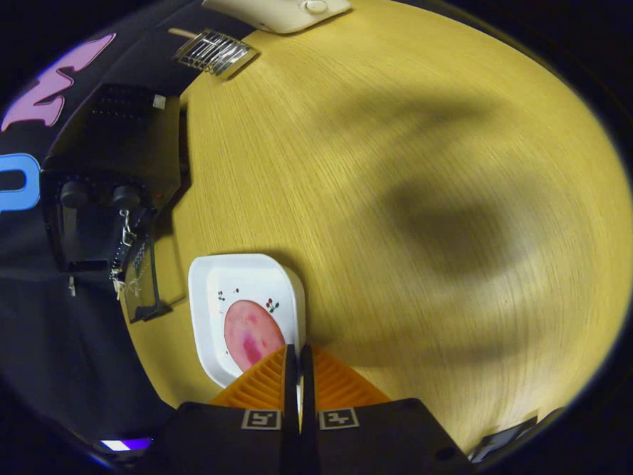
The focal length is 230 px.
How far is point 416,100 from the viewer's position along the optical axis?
0.131 meters

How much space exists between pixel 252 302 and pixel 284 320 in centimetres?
3.6

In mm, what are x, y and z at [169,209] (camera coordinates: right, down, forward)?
(-195, -45, 259)

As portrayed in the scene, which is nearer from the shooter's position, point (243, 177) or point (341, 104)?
point (341, 104)

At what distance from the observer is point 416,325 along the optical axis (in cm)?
12.9

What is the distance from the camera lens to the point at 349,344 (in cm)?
14.7

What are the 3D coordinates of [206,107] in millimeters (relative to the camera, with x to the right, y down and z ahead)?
(-146, -208, 239)

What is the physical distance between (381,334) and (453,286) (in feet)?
0.199

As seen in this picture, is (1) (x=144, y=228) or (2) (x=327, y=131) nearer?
(2) (x=327, y=131)

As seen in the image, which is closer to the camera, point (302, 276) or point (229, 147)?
point (302, 276)

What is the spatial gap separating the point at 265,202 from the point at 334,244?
0.238 ft

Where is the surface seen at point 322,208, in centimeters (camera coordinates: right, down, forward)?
(0.5, -2.4, 16.3)

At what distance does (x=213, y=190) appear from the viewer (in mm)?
216

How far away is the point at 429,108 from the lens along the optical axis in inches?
5.02

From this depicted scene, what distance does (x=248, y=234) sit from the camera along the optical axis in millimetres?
193

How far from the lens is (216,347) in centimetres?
20.0

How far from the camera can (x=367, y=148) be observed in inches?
5.90

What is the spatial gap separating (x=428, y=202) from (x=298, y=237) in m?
0.096

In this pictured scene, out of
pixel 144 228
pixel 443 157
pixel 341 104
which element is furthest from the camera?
pixel 144 228

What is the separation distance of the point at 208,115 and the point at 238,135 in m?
0.093

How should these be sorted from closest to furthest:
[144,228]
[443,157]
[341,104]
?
[443,157] → [341,104] → [144,228]

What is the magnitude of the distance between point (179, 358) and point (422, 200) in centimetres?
38.6

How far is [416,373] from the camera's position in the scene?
0.122m
